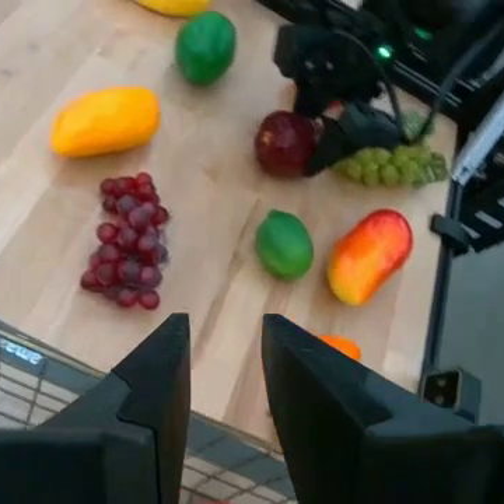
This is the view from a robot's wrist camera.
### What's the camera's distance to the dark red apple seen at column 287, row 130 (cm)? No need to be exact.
The depth is 47 cm.

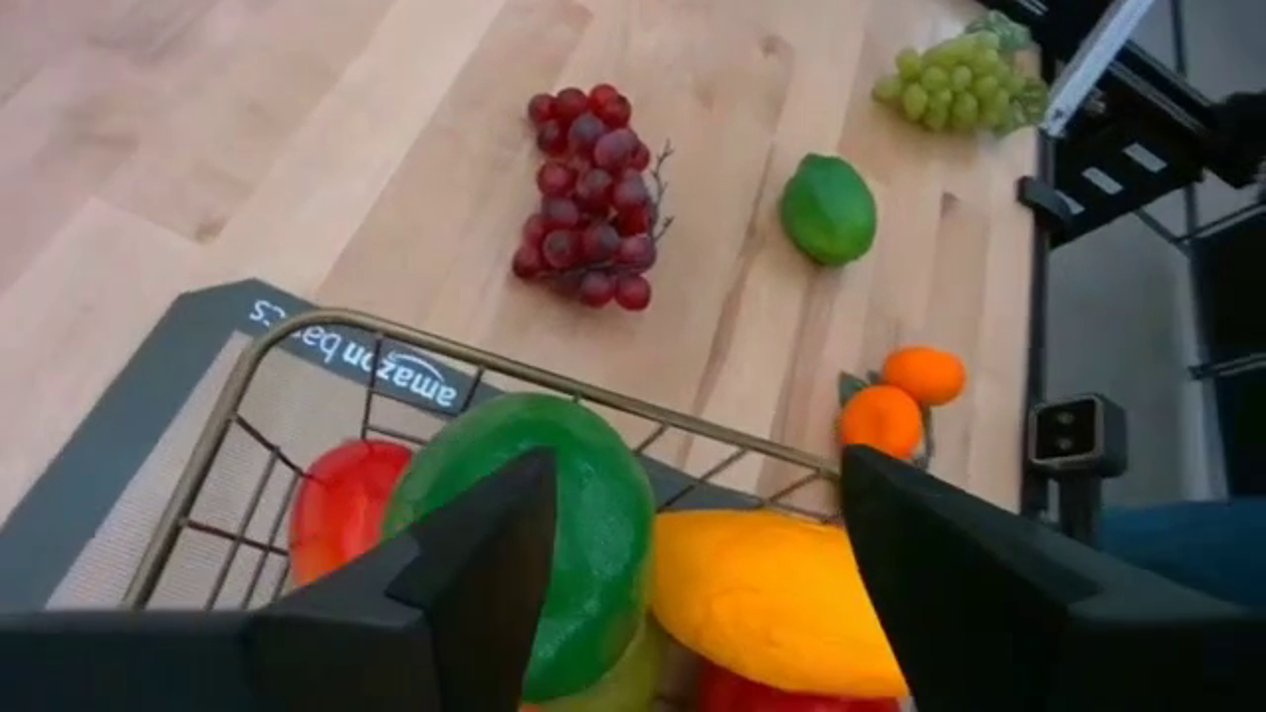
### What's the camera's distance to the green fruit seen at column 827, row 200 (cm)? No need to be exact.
The depth is 37 cm.

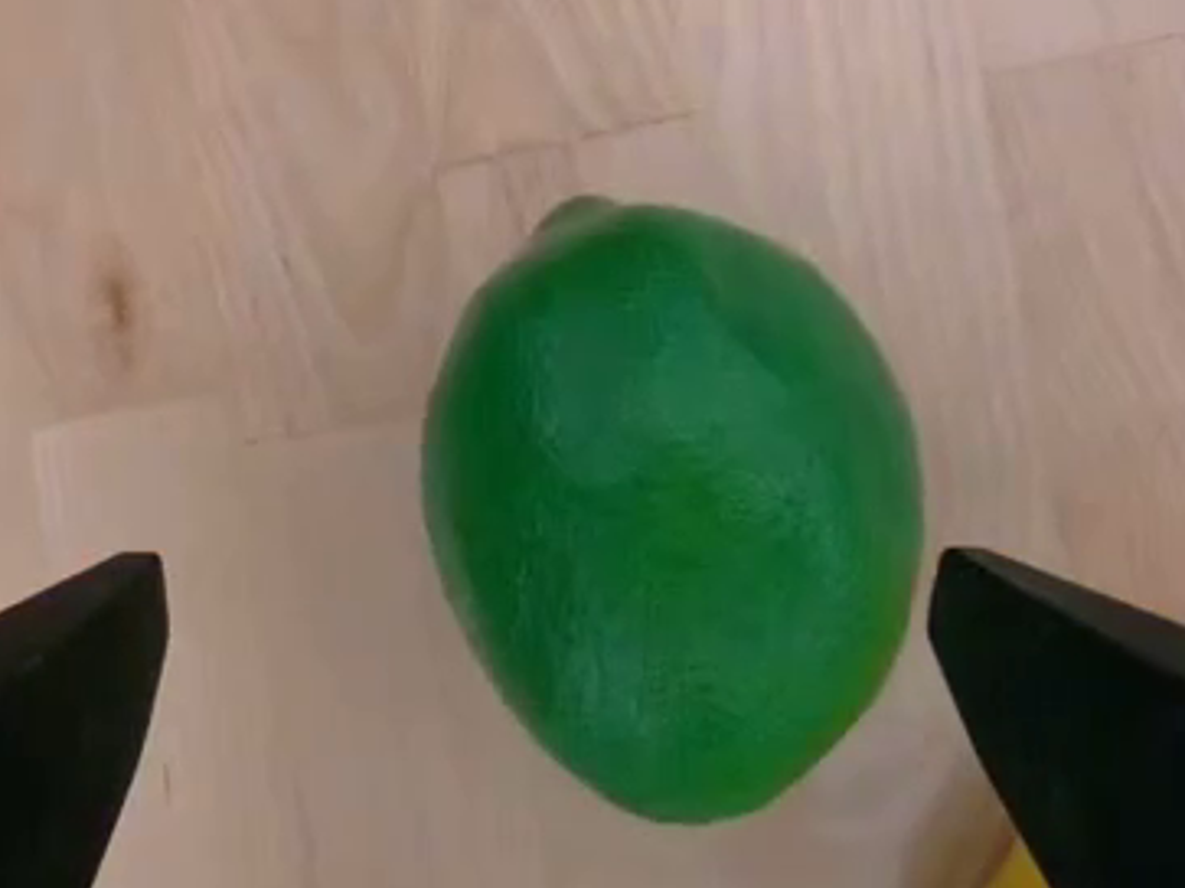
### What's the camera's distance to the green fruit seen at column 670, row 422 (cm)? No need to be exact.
The depth is 13 cm.

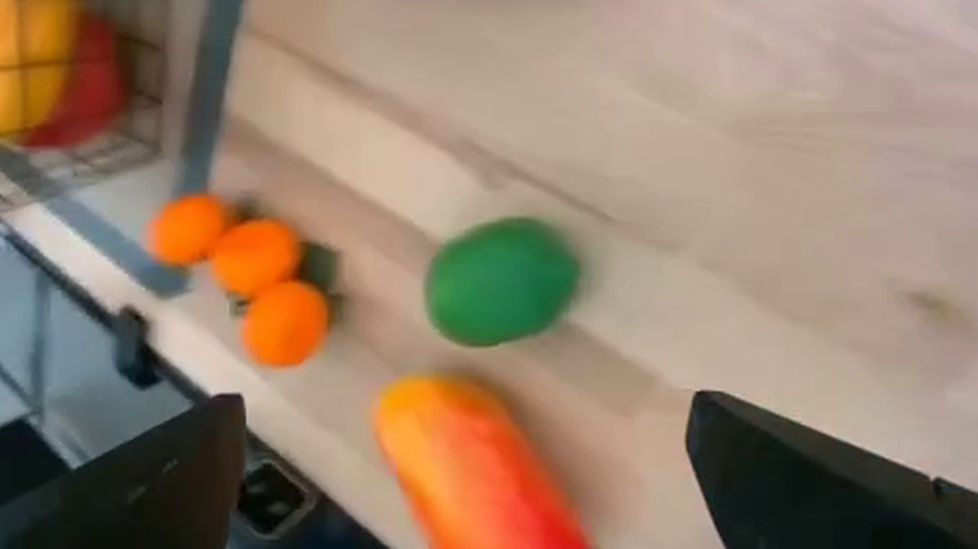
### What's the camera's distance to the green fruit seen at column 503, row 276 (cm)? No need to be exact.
The depth is 25 cm.

